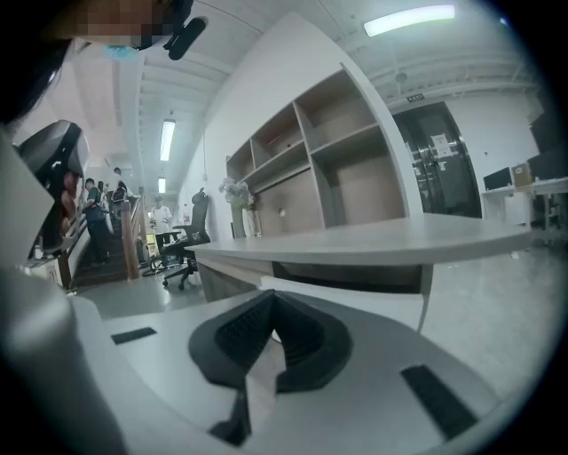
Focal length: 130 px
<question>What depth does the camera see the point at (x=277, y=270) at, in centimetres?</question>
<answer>Somewhere near 23.4cm.</answer>
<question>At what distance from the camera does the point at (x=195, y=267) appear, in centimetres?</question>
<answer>Looks like 142.4cm.</answer>
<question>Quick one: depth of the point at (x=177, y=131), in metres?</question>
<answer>1.820m, roughly.</answer>
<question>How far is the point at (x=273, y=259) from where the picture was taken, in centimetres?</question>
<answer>Roughly 15.7cm.</answer>
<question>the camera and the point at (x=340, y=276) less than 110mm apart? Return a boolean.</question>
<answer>false</answer>
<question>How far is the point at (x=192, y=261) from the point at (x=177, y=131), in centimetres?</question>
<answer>244.3cm</answer>
